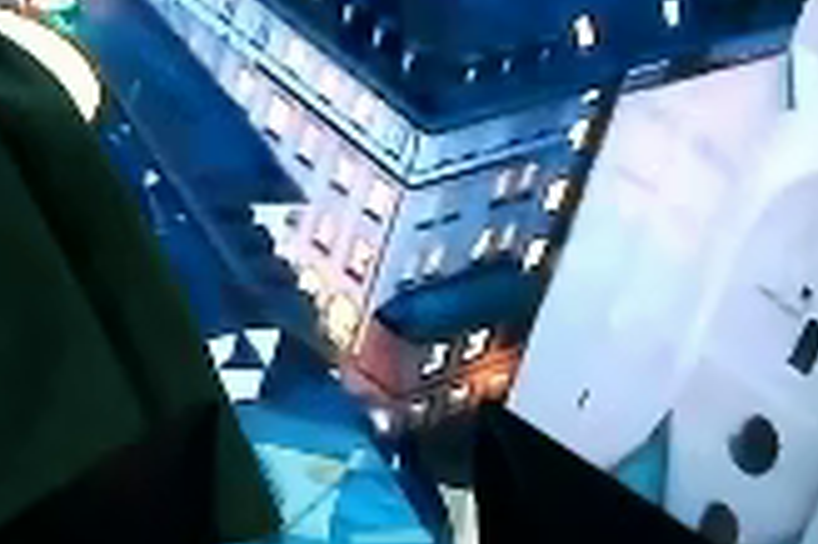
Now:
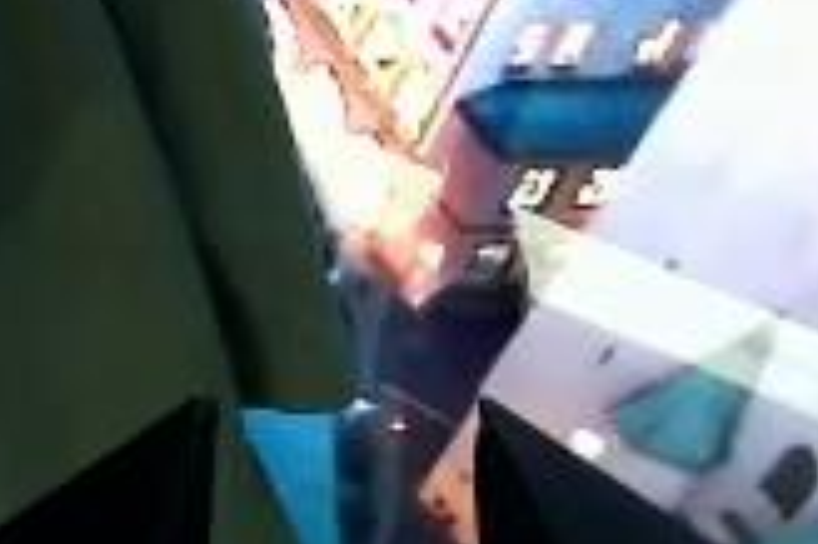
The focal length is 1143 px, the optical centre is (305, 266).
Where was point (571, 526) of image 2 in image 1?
on the gripper
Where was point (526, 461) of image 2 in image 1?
on the gripper
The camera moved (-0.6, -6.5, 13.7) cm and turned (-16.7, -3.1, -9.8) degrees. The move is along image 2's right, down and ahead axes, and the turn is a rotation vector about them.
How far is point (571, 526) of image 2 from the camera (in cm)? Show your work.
Match in image 1: it moves with the camera, so can't triangulate
Depth by eye ≈ 15.4 cm
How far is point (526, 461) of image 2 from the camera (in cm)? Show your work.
Match in image 1: it moves with the camera, so can't triangulate
Depth by eye ≈ 17.1 cm
